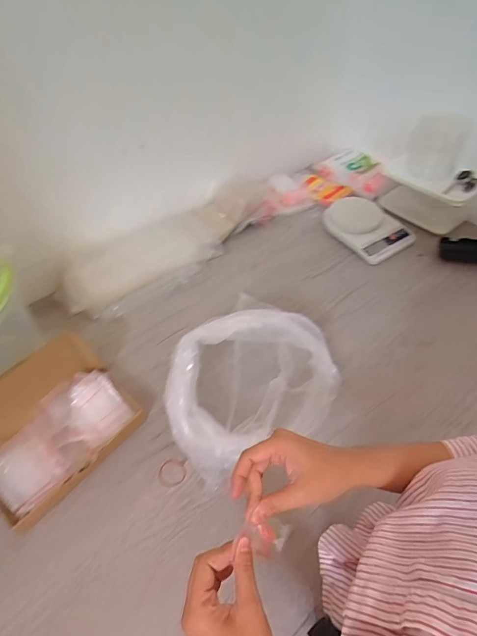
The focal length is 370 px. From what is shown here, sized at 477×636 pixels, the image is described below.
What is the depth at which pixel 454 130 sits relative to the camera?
69.9 centimetres

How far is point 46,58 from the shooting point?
1.833 feet

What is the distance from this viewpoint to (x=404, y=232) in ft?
2.527

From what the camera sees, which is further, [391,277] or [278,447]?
[391,277]

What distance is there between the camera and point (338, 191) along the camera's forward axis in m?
0.886

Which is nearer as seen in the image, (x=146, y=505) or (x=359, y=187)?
(x=146, y=505)

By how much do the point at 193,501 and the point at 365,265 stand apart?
531mm

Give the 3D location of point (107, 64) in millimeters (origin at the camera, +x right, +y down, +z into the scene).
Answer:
(-196, -380, 553)

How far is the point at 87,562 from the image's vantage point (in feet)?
1.459

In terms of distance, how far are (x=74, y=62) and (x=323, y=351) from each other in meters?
0.568

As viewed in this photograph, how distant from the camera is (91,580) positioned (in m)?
0.430

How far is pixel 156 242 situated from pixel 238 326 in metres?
0.367

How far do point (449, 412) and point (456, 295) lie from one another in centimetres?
24.0

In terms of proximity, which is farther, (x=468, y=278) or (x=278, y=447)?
(x=468, y=278)

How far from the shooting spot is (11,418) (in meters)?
0.520

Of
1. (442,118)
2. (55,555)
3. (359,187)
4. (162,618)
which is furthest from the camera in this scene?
(359,187)

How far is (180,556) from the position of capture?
441mm

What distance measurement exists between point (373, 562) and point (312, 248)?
0.615m

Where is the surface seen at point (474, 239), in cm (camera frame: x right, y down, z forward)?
(47.6, -15.9, 74.5)

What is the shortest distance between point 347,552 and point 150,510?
0.816 ft

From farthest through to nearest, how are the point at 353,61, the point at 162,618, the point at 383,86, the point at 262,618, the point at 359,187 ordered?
the point at 359,187 → the point at 383,86 → the point at 353,61 → the point at 162,618 → the point at 262,618

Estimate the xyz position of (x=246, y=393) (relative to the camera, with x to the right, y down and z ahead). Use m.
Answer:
(0.012, 0.115, 0.565)

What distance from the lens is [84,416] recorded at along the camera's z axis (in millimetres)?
540
